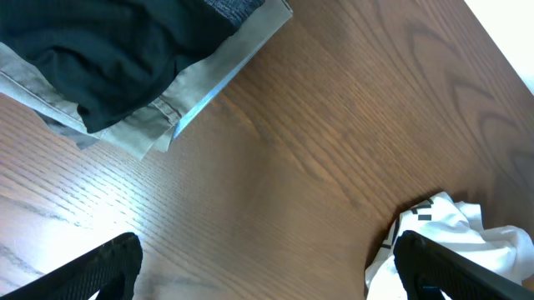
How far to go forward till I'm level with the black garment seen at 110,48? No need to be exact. ~14 cm
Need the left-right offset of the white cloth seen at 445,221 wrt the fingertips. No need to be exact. Right: 27 cm
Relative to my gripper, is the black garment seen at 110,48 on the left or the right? Left
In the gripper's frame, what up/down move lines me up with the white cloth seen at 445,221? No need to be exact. Down: 21 cm
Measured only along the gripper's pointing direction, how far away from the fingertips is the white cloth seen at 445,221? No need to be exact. ~25 cm
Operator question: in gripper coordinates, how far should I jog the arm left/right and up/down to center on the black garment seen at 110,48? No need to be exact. Left: 12 cm / up: 5 cm
